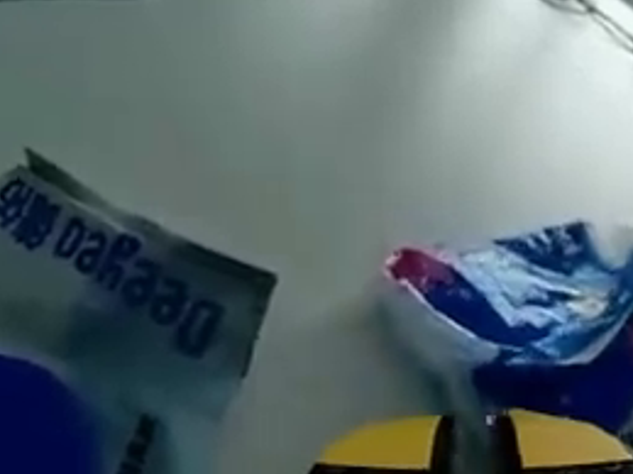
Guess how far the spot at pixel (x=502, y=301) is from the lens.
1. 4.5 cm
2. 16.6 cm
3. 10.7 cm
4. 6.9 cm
2
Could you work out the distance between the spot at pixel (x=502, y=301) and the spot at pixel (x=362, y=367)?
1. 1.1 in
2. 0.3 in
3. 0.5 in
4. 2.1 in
4
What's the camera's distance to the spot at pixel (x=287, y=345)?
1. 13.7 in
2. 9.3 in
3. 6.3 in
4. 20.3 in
3
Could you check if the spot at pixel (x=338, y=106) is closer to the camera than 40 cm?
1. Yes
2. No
1
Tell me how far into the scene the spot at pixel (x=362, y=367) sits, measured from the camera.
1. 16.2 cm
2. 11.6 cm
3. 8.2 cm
1
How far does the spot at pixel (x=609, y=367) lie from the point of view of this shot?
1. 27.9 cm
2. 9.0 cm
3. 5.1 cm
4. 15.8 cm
4
